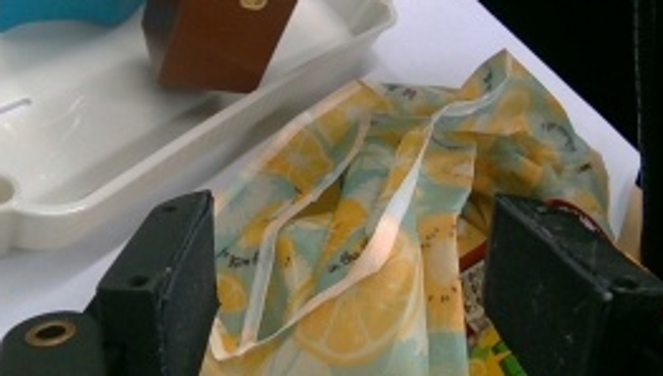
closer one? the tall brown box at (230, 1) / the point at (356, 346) Of the tall brown box at (230, 1) and the point at (356, 346), nearest the camera position is the point at (356, 346).
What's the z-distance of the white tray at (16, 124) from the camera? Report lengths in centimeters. The estimated depth of the white tray at (16, 124) from the camera is 24.0 centimeters.
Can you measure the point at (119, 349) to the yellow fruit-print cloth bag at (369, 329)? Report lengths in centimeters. Straight-line distance, the point at (119, 349) to the yellow fruit-print cloth bag at (369, 329): 11.0 centimeters.
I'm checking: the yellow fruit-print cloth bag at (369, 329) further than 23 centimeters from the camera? no
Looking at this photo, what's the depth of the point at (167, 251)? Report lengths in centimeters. In this image, the depth of the point at (167, 251) is roughly 8.1 centimeters.
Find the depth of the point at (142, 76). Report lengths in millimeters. The point at (142, 76) is at a depth of 296 millimeters.
